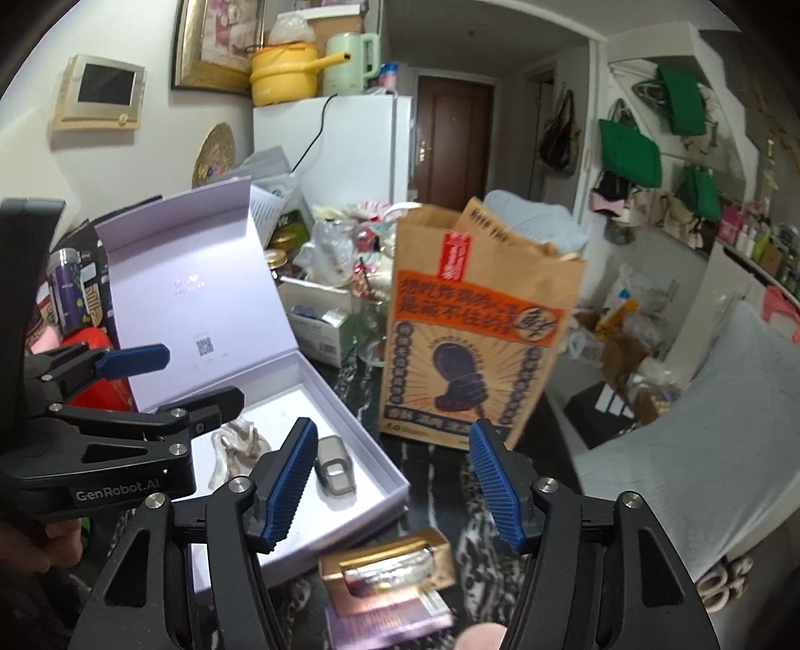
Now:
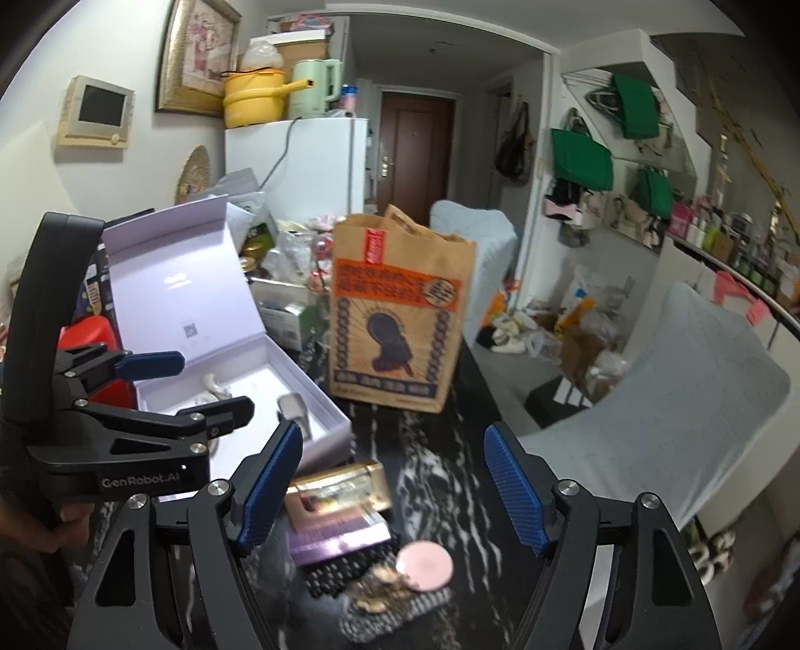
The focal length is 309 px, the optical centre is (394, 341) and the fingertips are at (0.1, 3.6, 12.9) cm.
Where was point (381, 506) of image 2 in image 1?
[442, 585]
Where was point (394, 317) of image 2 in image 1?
[470, 350]
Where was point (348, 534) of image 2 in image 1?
[404, 625]
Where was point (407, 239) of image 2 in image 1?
[501, 251]
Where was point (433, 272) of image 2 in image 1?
[532, 298]
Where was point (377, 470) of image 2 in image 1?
[441, 549]
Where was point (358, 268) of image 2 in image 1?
[430, 284]
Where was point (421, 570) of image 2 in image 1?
out of view
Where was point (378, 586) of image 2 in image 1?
out of view
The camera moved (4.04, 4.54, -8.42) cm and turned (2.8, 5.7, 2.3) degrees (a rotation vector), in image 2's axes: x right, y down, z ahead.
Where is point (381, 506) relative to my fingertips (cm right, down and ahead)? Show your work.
Match in image 1: (442, 585)
Lens distortion: too large to triangulate
Estimated depth ≈ 26.6 cm
Right of the camera ≈ -1.2 cm
Down from the camera ≈ 15.9 cm
Offset = (right, down, depth) - fingertips = (-1.2, 15.9, 26.6) - (0.1, 3.6, 12.9) = (-1.3, 12.3, 13.7) cm
Between the fingers? no
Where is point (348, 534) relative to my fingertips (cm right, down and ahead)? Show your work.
Match in image 1: (404, 625)
Lens distortion: too large to triangulate
Estimated depth ≈ 22.5 cm
Right of the camera ≈ -3.9 cm
Down from the camera ≈ 16.6 cm
Offset = (right, down, depth) - fingertips = (-3.9, 16.6, 22.5) - (0.1, 3.6, 12.9) = (-4.0, 13.0, 9.6) cm
Between the fingers? no
